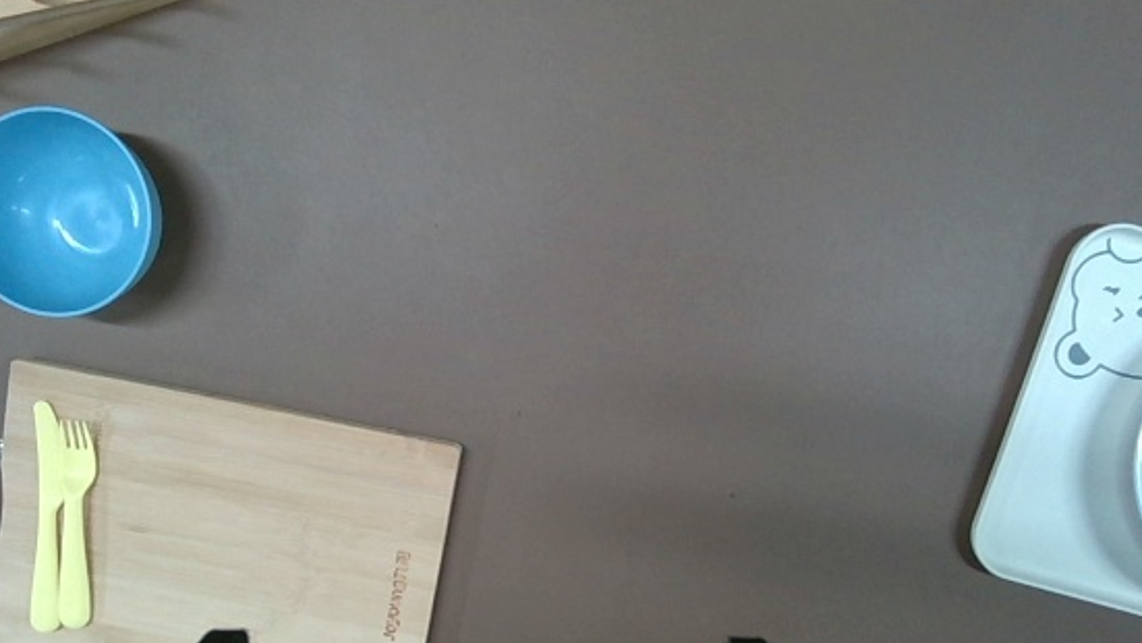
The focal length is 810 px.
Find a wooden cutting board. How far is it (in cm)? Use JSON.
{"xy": [280, 525], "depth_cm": 58.6}
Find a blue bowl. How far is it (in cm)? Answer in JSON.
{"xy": [50, 202], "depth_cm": 55.5}
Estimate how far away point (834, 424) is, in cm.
58.4
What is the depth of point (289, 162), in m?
0.57
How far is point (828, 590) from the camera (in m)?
0.60
